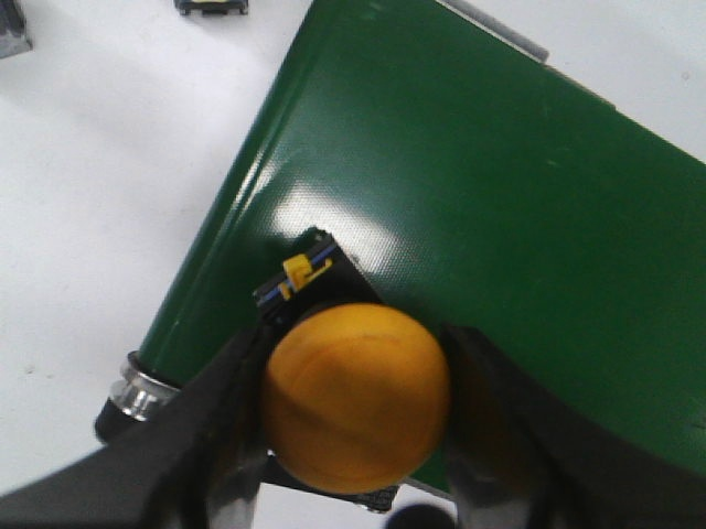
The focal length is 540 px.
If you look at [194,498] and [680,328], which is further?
[680,328]

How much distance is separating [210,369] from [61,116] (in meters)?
0.177

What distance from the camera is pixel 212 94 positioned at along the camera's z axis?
9.37 inches

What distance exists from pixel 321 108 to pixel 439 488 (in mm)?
139

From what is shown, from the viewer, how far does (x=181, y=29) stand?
234mm

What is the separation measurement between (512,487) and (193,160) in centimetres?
19.7

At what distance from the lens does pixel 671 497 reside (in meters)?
0.061

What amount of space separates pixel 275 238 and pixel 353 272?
4.6 cm

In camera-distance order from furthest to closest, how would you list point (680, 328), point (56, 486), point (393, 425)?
point (680, 328) → point (393, 425) → point (56, 486)

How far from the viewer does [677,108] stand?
0.911 ft

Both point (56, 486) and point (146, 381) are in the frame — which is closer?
point (56, 486)

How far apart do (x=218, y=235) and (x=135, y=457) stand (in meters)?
0.112

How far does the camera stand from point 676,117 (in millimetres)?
278

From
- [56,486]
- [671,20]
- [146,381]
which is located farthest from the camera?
[671,20]

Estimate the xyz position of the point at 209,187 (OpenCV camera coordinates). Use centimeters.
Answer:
(-6.4, -2.3, 24.1)

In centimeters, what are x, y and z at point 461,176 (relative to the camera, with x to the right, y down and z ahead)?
(3.7, -2.2, 18.8)

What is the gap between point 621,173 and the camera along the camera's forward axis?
19.8 cm

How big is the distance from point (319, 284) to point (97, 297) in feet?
0.465

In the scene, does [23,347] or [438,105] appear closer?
[438,105]

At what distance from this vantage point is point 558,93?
191 millimetres

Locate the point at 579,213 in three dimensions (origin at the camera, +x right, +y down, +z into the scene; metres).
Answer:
(0.082, -0.010, 0.196)

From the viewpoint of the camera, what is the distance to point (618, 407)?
206 mm

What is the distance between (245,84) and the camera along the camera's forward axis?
240 mm
